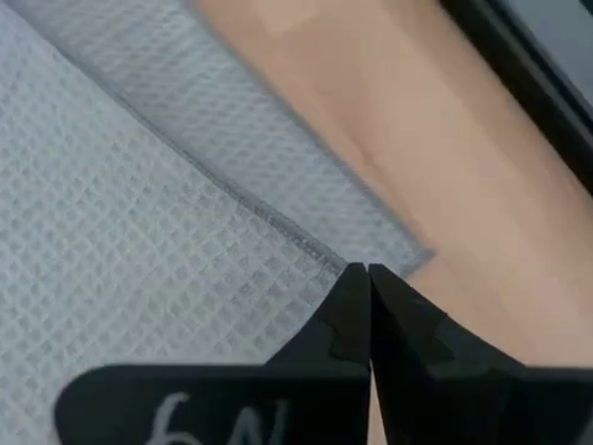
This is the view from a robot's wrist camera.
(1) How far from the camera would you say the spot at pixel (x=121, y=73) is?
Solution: around 0.214 meters
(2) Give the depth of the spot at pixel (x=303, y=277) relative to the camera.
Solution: around 0.205 meters
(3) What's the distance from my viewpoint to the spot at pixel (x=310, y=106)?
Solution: around 0.222 meters
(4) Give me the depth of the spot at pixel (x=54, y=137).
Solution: around 0.205 meters
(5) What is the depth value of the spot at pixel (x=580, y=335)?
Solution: around 0.211 meters
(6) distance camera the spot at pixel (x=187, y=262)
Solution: around 0.200 meters
